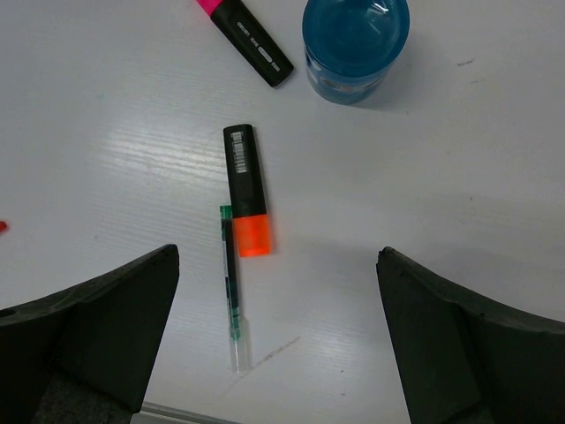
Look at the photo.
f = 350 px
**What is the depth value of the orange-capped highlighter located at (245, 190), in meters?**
0.272

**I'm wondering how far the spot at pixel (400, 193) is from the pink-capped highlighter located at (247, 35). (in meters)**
0.172

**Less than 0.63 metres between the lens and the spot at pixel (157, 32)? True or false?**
True.

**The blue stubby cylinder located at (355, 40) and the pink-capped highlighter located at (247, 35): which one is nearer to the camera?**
blue stubby cylinder

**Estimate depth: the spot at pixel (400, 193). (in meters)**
0.278

